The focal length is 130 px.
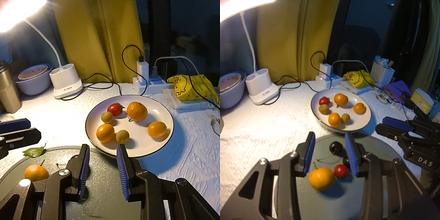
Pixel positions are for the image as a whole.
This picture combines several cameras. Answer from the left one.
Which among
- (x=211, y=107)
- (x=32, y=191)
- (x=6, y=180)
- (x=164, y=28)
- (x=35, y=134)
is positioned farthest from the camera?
(x=164, y=28)

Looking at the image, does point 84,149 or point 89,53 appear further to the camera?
point 89,53

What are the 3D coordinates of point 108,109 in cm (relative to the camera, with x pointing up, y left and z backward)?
(0.1, 0.4, -29.6)

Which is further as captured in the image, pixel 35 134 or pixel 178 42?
pixel 178 42

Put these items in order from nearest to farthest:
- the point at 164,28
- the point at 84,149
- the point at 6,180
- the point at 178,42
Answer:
the point at 84,149 → the point at 6,180 → the point at 164,28 → the point at 178,42

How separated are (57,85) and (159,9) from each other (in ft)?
1.404

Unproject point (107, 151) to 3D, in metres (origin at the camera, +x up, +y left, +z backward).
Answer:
(-0.072, 0.003, -0.221)

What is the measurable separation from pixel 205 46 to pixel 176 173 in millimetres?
488

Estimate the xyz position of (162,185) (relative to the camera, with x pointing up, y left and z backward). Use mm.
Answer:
(-46, -33, -67)

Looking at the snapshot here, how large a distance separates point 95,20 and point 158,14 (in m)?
0.203

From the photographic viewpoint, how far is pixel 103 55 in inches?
15.07

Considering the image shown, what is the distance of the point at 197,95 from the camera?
27.9cm

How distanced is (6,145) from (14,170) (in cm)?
16.5

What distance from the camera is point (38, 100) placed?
40.5cm

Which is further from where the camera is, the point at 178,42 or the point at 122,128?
the point at 178,42

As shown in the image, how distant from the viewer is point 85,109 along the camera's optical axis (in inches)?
13.54

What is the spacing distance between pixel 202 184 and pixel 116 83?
14.81 inches

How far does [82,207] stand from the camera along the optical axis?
15.1cm

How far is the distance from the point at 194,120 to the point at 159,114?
9.5cm

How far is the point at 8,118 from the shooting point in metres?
0.333

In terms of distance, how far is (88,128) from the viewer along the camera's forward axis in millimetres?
256

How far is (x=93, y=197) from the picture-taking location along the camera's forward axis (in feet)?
0.543

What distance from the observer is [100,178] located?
0.191 metres
